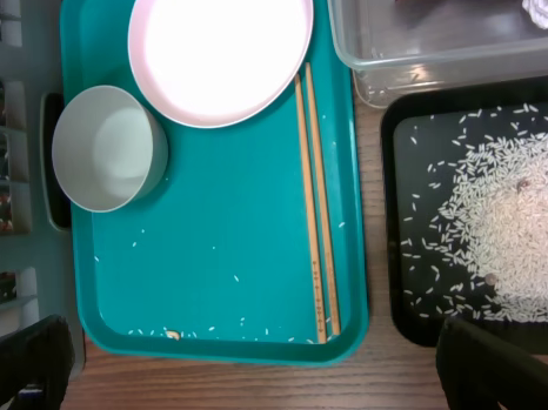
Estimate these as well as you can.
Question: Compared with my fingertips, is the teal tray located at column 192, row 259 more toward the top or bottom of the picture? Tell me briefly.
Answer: The teal tray located at column 192, row 259 is nearer the top of the picture than the fingertips.

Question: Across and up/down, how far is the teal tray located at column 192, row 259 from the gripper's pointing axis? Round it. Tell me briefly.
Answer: The gripper should go 6 centimetres left and 14 centimetres down.

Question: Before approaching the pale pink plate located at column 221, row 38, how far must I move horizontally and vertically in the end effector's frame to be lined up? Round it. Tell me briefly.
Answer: Shift 3 centimetres left and 6 centimetres up.

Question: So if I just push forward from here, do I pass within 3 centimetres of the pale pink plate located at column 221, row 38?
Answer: nope

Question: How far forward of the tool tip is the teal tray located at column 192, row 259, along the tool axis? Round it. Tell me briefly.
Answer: Roughly 25 centimetres.

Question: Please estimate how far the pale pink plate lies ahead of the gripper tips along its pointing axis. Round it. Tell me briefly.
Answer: Approximately 32 centimetres.

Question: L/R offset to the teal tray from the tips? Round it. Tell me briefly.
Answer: It's 6 centimetres left.

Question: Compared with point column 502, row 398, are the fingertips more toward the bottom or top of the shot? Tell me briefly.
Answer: The fingertips are nearer the top of the shot than point column 502, row 398.

